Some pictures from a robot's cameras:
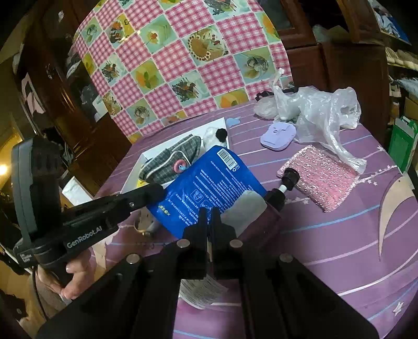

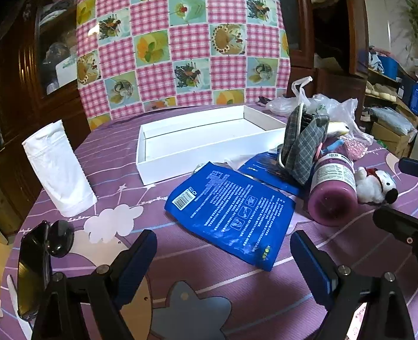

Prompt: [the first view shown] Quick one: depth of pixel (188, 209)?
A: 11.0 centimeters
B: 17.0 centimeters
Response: B

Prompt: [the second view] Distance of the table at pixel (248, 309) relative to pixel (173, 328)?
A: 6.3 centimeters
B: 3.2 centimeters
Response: A

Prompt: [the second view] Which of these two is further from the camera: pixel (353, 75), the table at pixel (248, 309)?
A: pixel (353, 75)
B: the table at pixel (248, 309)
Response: A

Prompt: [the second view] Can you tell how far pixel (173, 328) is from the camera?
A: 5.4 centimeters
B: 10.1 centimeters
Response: B

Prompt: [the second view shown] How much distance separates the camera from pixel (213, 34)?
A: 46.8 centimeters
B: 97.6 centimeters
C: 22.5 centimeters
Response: A

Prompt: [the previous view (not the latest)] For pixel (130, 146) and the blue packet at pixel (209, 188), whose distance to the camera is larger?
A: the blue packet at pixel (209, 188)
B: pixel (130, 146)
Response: B

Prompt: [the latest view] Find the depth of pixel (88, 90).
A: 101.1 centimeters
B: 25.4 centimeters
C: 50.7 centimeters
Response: C

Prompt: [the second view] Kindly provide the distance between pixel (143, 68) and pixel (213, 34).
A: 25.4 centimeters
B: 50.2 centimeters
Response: A

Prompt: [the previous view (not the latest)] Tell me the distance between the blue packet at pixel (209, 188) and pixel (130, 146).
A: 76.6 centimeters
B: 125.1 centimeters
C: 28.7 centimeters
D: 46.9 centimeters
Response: A

